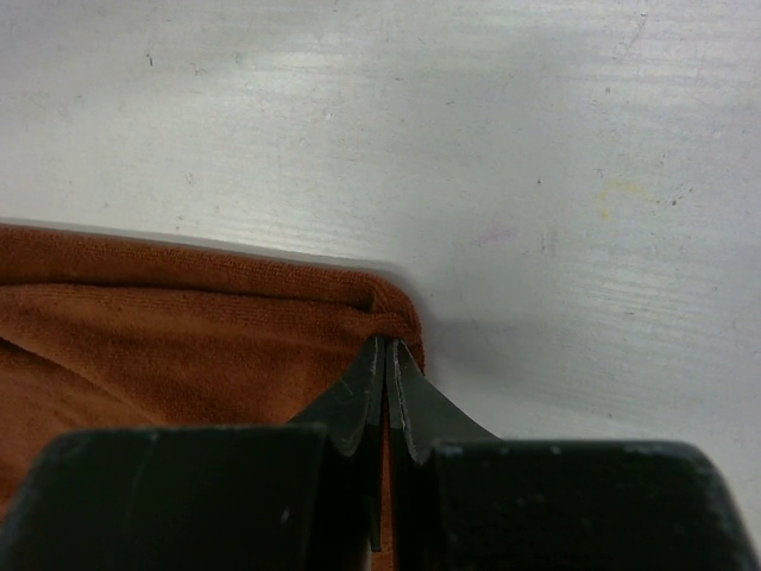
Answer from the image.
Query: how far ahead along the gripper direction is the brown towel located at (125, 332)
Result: 2.2 centimetres.
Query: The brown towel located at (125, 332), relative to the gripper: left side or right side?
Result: Left.
